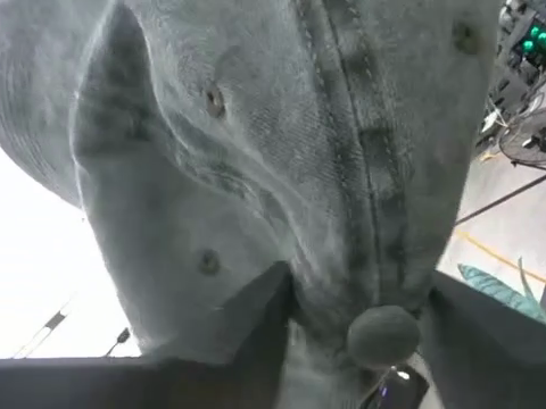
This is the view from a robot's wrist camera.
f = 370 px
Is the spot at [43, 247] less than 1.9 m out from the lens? No.
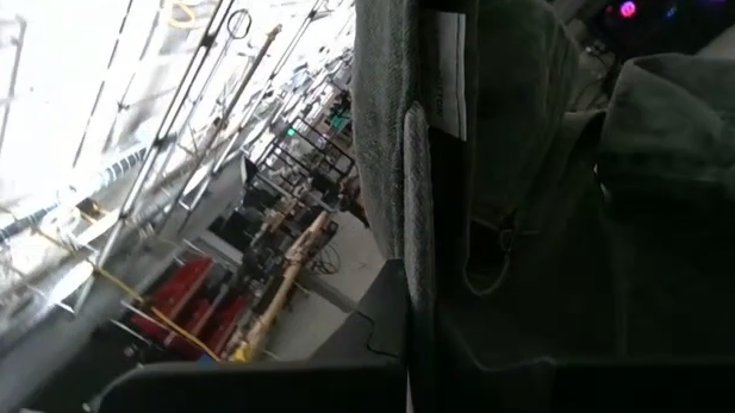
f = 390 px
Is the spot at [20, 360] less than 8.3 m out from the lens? Yes.
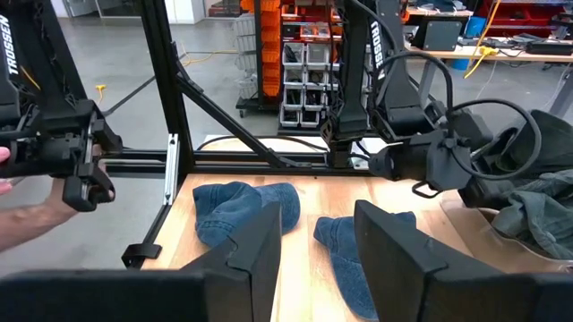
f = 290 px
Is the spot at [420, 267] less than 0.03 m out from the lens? No.
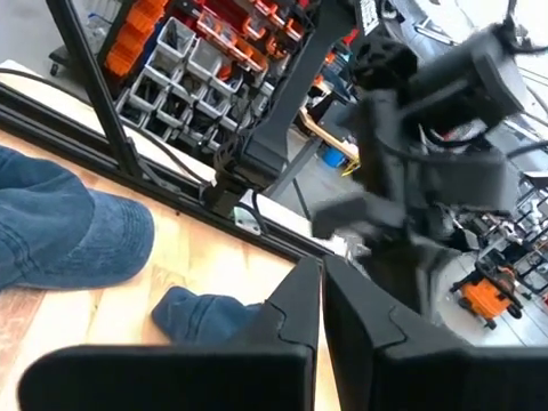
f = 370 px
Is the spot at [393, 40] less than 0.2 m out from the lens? No.
